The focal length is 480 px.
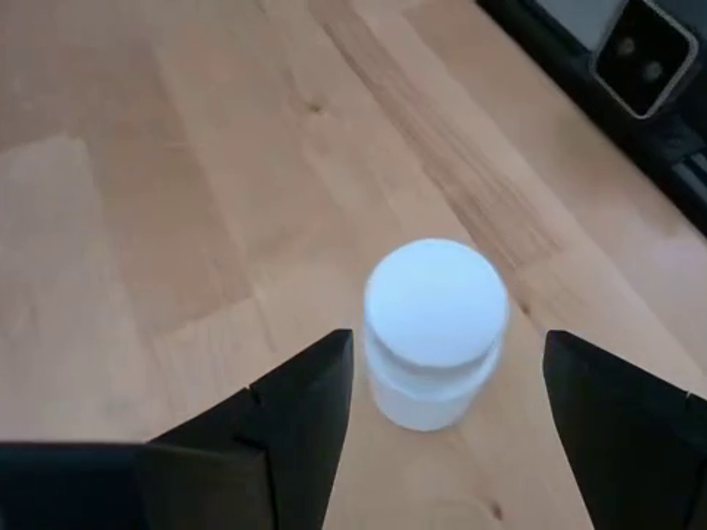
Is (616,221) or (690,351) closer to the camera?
(690,351)

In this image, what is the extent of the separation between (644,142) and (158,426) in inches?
9.54

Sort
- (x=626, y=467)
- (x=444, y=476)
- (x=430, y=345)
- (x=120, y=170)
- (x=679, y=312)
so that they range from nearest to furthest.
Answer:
(x=626, y=467), (x=430, y=345), (x=444, y=476), (x=679, y=312), (x=120, y=170)

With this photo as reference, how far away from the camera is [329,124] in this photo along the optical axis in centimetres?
24.3

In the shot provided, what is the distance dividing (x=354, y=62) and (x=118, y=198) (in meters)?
0.14

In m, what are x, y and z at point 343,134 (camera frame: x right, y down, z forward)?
(-0.004, -0.065, 0.239)

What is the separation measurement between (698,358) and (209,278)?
19.7cm

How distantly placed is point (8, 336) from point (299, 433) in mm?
181

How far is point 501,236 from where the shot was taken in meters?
0.20

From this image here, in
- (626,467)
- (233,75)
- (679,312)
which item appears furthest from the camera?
(233,75)

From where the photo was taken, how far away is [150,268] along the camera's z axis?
0.685ft

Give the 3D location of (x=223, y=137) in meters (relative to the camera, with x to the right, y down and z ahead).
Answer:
(-0.064, -0.063, 0.243)

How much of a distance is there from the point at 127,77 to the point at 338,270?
170 millimetres

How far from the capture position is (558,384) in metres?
0.09

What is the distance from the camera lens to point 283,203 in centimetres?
22.1

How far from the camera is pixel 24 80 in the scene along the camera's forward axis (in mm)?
273

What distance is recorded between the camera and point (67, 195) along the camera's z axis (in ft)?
0.76

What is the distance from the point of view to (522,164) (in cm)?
22.3

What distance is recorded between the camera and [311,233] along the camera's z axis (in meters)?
0.21

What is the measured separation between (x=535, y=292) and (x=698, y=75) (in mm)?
115

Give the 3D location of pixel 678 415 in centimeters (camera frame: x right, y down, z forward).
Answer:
(4.5, 2.1, 6.2)

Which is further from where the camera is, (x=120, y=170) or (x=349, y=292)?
(x=120, y=170)

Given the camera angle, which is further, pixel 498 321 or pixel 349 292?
pixel 349 292
